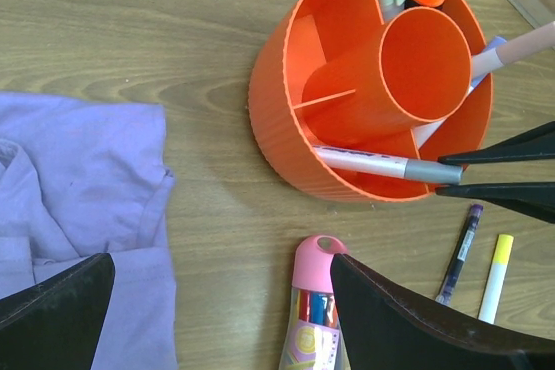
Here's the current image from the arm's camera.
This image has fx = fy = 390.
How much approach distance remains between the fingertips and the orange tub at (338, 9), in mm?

198 millimeters

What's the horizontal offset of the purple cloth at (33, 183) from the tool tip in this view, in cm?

11.6 centimeters to the left

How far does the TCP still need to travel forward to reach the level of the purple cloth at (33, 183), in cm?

8.2 centimeters

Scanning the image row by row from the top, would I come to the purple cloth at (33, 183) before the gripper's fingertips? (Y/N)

Y

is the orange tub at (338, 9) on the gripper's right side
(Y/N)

Y

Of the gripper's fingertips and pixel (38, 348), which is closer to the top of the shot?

the gripper's fingertips

